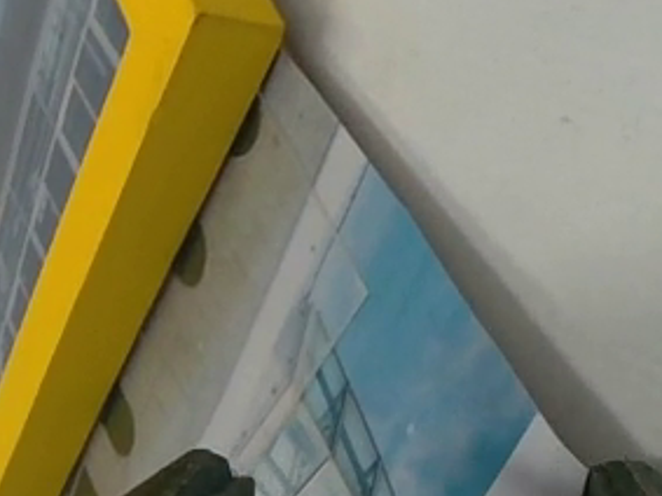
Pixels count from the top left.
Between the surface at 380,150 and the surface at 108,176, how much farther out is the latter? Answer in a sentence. The camera's distance to the surface at 108,176 is greater than its distance to the surface at 380,150 by 1.4 inches.
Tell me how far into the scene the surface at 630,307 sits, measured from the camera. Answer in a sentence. The range from the camera to the surface at 630,307 is 5.6 inches.
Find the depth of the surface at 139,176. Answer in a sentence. The surface at 139,176 appears at a camera distance of 8.6 inches.
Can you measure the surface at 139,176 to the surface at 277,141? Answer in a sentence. As the crow flies, the surface at 139,176 to the surface at 277,141 is 1.2 inches.
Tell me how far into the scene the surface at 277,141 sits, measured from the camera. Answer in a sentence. In camera coordinates, the surface at 277,141 has a depth of 8.3 inches.
